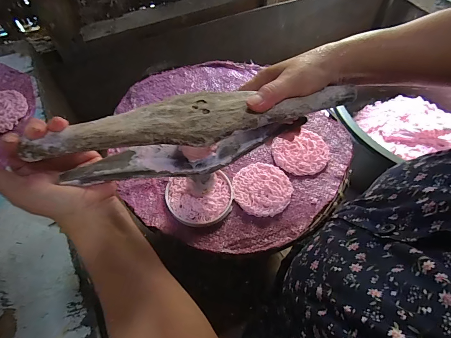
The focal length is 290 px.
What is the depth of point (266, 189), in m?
0.39
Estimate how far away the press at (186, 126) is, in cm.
29.3
